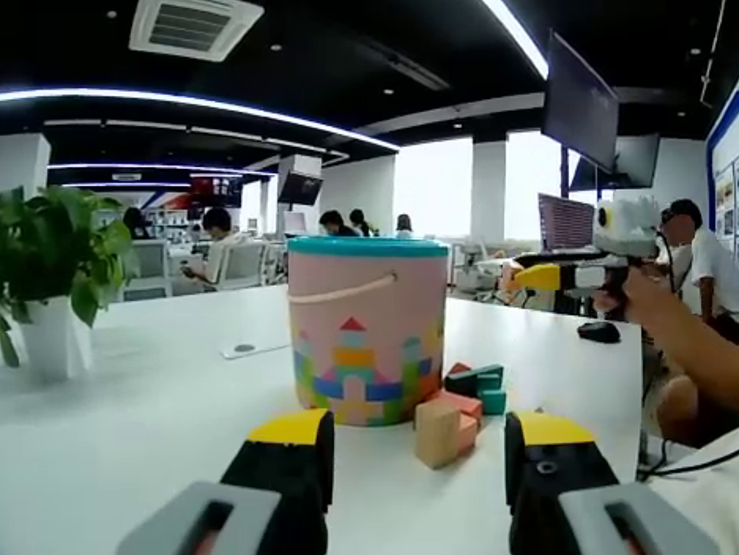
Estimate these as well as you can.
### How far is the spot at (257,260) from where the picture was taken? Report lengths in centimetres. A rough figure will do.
Approximately 274 centimetres.

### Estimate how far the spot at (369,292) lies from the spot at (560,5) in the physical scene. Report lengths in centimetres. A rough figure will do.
299 centimetres or so.

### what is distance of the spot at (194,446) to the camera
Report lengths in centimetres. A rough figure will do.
Estimated at 28 centimetres.

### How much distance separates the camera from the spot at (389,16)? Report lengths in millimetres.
Its depth is about 2313 millimetres.

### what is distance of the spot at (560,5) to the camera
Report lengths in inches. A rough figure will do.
Looks like 65 inches.

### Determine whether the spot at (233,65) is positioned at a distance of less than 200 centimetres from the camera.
no

